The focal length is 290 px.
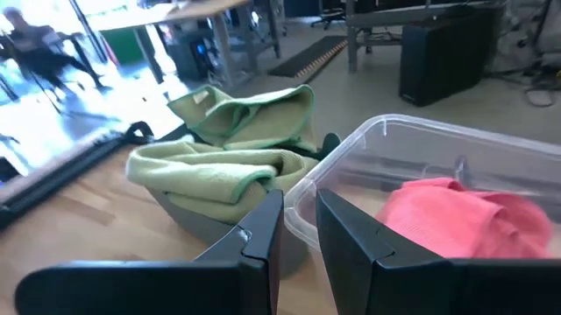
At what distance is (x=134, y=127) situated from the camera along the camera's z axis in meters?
0.726

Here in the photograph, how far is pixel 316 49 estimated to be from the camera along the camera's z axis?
3.780 metres

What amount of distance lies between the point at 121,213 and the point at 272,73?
3.065 meters

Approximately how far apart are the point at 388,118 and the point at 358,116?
2.015 meters

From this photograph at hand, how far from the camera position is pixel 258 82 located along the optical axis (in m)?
3.225

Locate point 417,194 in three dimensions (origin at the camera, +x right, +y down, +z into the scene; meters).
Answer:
(0.130, 0.037, 0.269)

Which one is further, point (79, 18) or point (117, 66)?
point (117, 66)

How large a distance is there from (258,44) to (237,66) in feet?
1.447

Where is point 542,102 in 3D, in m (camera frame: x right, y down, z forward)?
(1.804, -0.362, 1.944)

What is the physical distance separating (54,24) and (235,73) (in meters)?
2.084

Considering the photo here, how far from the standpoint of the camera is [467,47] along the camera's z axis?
204.5 centimetres

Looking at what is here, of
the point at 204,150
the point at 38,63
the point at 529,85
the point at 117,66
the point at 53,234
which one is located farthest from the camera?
the point at 117,66

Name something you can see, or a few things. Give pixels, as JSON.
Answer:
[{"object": "clear basket", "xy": [385, 139]}, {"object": "teal basket", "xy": [197, 218]}]

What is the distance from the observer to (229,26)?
10.993 ft

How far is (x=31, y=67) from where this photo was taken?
308.2cm

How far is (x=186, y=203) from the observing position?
0.271 metres

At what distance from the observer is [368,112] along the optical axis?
7.450 feet

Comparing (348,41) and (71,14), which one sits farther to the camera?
(71,14)
